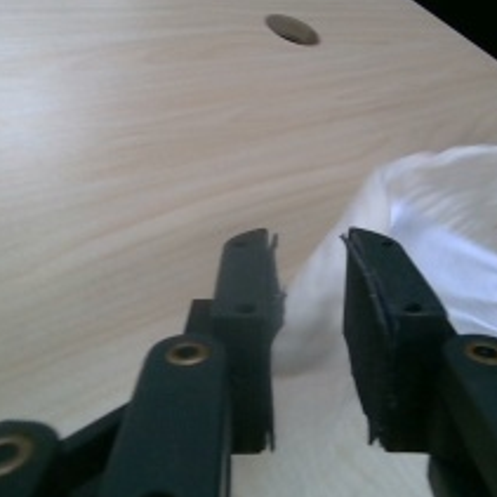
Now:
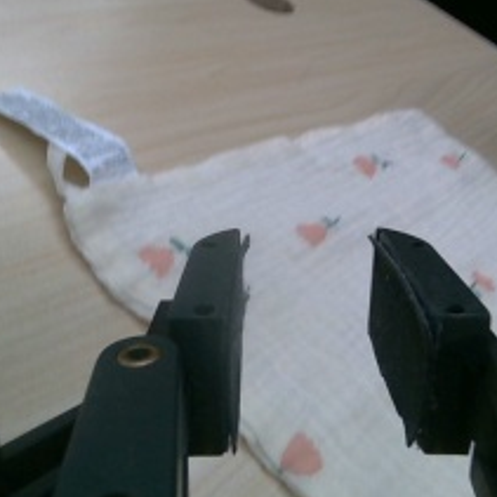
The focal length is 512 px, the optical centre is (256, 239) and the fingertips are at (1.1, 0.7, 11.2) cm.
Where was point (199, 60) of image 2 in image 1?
[219, 102]
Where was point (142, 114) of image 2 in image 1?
[160, 168]
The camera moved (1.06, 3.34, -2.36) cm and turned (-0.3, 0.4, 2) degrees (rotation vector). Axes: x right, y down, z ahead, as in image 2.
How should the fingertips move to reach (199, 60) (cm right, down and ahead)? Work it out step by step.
Match in image 1: (219, 102)
Lens distortion: small
With the camera's turn undone = (219, 102) rotated by (0.3, -0.4, -2) degrees = (211, 100)
Disparity in y = 100 - 60 = 40 px
Pixels from centre = 100 - 239 = -139 px
Depth = (focal length × move down - pixels from centre × move ahead) / disparity = (512 × 3.34 - (-139) × (-2.36)) / 40 = (1710.08 - 328.04) / 40 = 1382.04 / 40 = 34.6 cm
Right of the camera = (x - centre x) × depth / focal length = (199 - 256) × 34.6 / 512 = -3.9 cm
Down from the camera = (y - centre y) × depth / focal length = (60 - 239) × 34.6 / 512 = -12.1 cm
Offset = (right, down, depth) - fingertips = (-3.9, -12.1, 34.6) - (1.1, 0.7, 11.2) = (-5.0, -12.8, 23.4) cm
Would closing now pinch that exact spot? no
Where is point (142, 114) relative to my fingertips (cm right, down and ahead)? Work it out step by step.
Match in image 1: (160, 168)
Lens distortion: small
With the camera's turn undone = (160, 168) rotated by (0.3, -0.4, -2) degrees = (154, 169)
Disparity in y = 169 - 114 = 55 px
Pixels from centre = 169 - 239 = -70 px
Depth = (focal length × move down - pixels from centre × move ahead) / disparity = (512 × 3.34 - (-70) × (-2.36)) / 55 = (1710.08 - 165.2) / 55 = 1544.88 / 55 = 28.1 cm
Right of the camera = (x - centre x) × depth / focal length = (142 - 256) × 28.1 / 512 = -6.3 cm
Down from the camera = (y - centre y) × depth / focal length = (114 - 239) × 28.1 / 512 = -6.9 cm
Offset = (right, down, depth) - fingertips = (-6.3, -6.9, 28.1) - (1.1, 0.7, 11.2) = (-7.4, -7.6, 16.9) cm
Would closing now pinch that exact spot? no
